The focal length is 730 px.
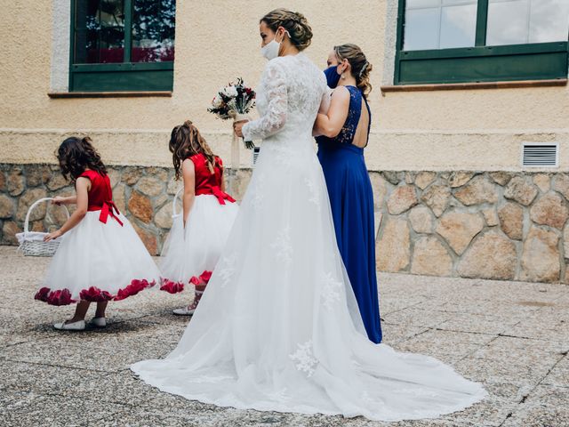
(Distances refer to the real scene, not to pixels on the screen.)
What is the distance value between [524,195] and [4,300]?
5421 mm

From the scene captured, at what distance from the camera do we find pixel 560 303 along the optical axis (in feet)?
21.9

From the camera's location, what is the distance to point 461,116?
27.6 feet

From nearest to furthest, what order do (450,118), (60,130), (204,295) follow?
1. (204,295)
2. (450,118)
3. (60,130)

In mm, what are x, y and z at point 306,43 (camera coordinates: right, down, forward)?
(121, -948, 4062)

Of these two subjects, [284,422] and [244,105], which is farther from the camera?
[244,105]

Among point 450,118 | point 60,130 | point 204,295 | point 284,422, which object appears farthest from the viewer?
point 60,130

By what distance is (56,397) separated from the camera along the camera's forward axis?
3447 millimetres

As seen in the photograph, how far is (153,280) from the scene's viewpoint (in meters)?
5.20

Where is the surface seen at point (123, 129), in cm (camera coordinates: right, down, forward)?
(-224, -117, 1012)

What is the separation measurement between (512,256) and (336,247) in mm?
4659

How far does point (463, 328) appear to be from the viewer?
5.45 metres

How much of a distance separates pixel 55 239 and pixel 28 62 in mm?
6397

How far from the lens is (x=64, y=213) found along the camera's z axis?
10297 mm

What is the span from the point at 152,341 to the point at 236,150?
140 cm

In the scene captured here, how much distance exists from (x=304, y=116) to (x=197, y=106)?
5985 mm

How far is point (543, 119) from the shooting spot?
26.3 feet

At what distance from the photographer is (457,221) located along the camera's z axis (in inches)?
328

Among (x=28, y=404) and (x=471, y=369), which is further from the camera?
(x=471, y=369)

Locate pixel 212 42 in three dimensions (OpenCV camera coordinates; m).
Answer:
(-0.95, -2.28, 9.71)

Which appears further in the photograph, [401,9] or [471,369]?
[401,9]

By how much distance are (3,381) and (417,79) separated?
252 inches

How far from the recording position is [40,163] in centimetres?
1051
